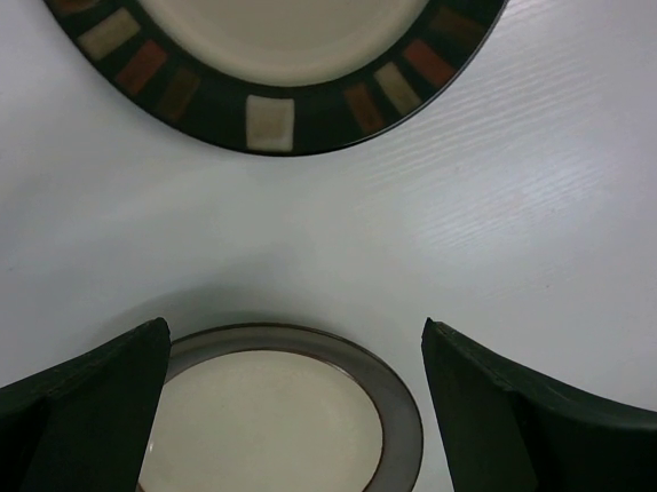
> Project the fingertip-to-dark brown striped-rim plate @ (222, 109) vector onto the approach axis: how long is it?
4.8 inches
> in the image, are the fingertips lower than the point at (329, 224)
Yes
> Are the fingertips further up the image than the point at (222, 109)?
No
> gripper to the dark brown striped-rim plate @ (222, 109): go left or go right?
Left
